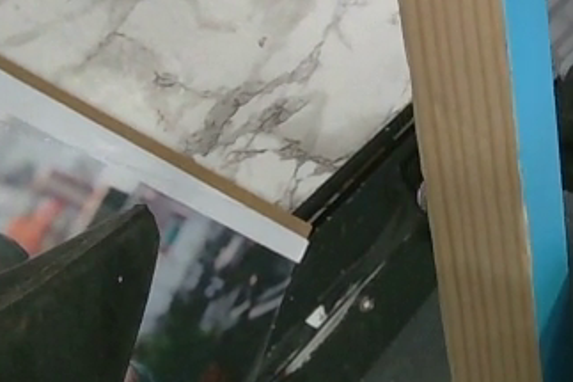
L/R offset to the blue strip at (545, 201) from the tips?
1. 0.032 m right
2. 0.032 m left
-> 1
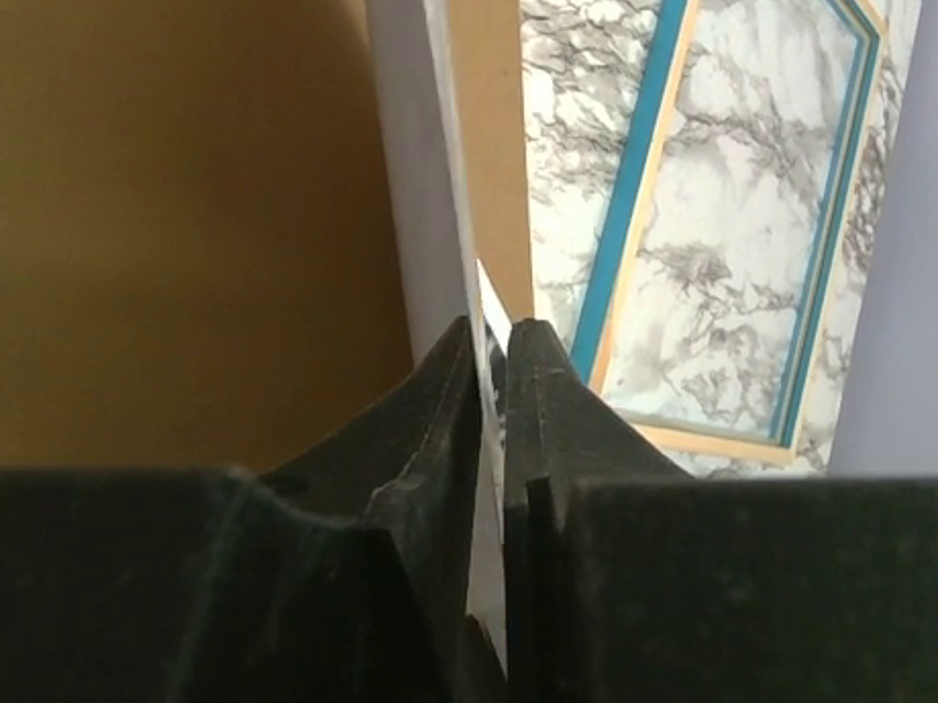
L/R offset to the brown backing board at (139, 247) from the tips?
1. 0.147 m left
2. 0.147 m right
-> 1
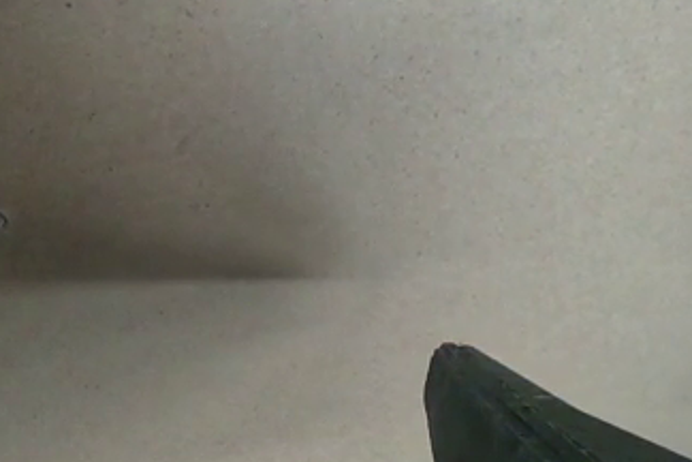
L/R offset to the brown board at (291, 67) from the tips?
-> 0.016 m right
